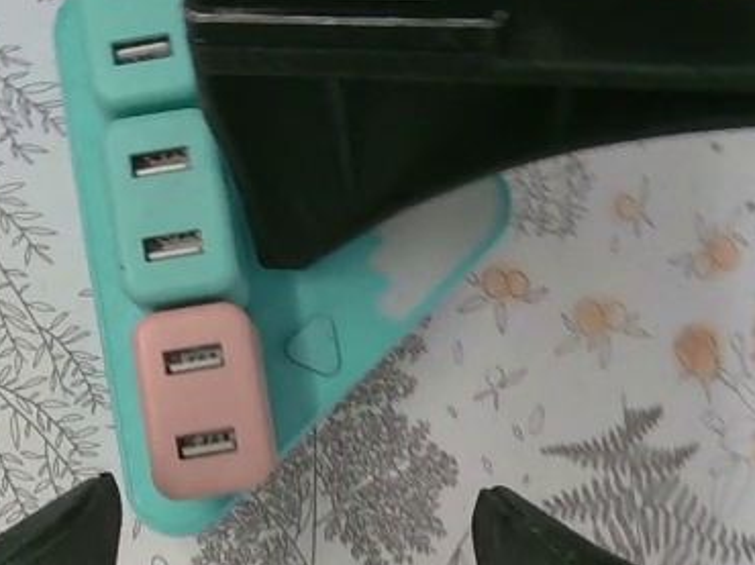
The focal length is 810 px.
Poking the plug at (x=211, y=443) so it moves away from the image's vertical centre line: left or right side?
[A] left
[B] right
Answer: B
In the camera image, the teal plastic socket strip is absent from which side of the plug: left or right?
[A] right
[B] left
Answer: B
